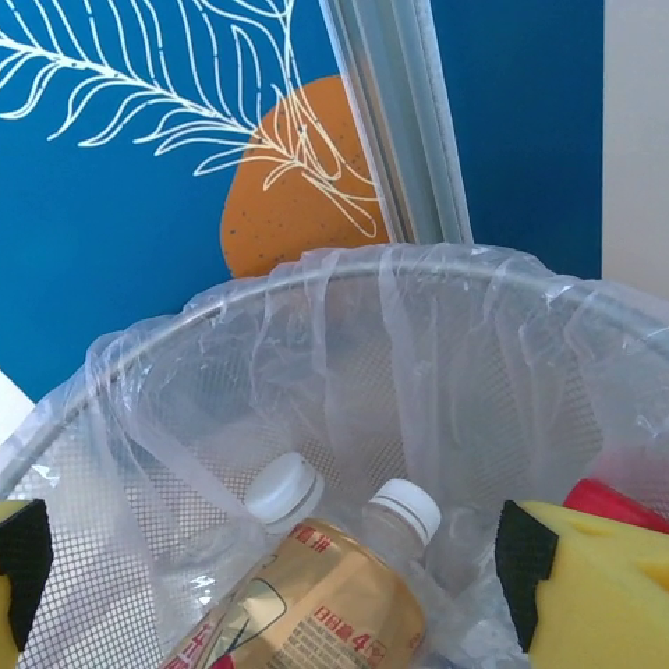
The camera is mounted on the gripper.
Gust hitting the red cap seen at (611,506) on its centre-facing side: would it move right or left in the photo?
right
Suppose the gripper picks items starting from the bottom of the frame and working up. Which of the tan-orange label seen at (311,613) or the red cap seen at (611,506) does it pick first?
the tan-orange label
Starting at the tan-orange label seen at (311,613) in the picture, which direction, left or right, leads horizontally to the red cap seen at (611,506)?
right
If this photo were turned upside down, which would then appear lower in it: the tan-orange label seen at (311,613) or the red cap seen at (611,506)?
the red cap
